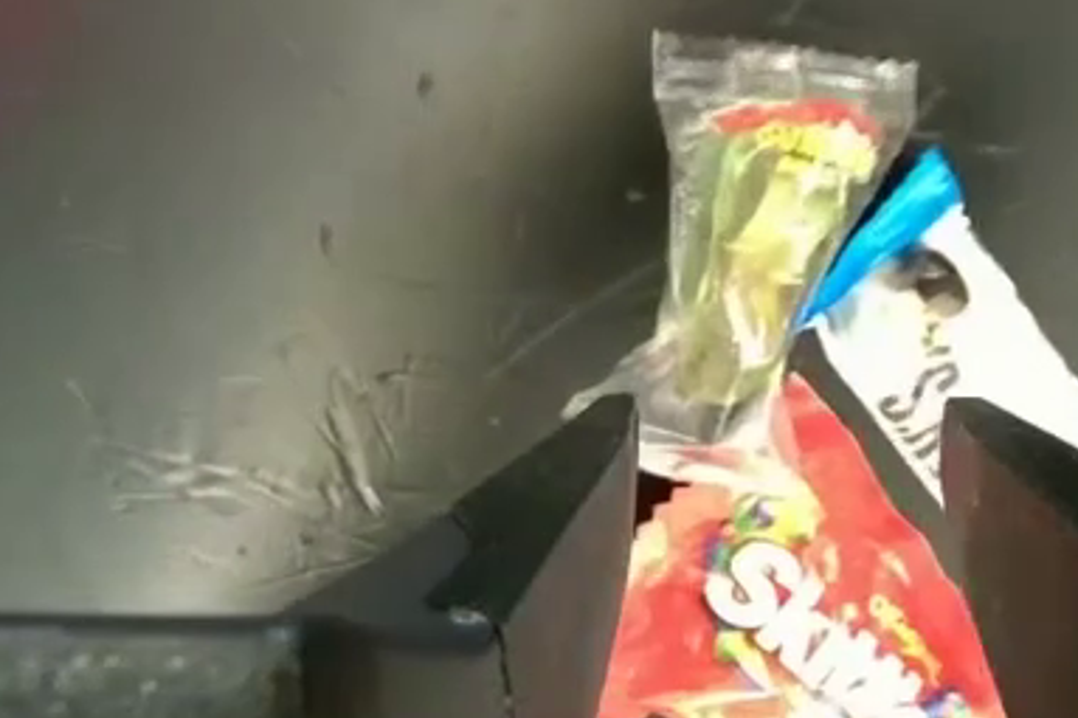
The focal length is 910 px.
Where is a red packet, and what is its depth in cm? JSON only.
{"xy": [795, 649], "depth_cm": 14.5}
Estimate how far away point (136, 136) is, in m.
0.135
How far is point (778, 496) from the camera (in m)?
0.138
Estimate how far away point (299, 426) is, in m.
0.149
